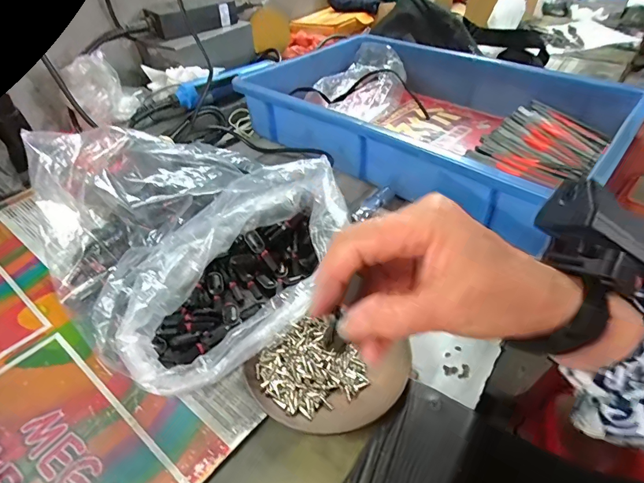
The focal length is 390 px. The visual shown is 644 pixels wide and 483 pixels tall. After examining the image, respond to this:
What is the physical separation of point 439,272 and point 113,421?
0.233m

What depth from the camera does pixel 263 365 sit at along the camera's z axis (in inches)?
10.74

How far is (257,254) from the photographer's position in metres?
0.344

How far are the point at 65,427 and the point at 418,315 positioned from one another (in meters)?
0.245

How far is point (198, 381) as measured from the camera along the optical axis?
0.818 ft

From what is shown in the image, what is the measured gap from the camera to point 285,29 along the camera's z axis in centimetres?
69.4

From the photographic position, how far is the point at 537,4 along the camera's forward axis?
3.159ft

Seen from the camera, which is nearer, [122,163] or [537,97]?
[122,163]

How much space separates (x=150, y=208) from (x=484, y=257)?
277 millimetres

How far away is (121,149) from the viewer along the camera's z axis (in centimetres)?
34.6

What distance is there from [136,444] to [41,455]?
0.190 ft

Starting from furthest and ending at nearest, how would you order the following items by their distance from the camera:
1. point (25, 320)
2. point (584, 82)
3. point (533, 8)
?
point (533, 8), point (584, 82), point (25, 320)

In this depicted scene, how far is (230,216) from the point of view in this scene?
13.18 inches

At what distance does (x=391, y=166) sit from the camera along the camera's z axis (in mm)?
413

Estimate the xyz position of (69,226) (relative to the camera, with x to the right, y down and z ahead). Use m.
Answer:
(-0.226, -0.013, 0.351)

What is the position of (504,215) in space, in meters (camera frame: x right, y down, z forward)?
(0.164, -0.023, 0.352)

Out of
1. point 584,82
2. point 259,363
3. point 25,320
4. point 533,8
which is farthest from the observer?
point 533,8

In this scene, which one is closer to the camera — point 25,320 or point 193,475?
point 193,475

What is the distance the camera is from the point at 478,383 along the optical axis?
0.270 m

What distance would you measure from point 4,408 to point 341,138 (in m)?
0.373

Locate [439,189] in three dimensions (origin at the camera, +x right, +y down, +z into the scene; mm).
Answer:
(117, -52, 389)

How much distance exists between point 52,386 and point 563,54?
3.241ft

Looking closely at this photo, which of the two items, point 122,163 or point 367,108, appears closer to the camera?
point 122,163
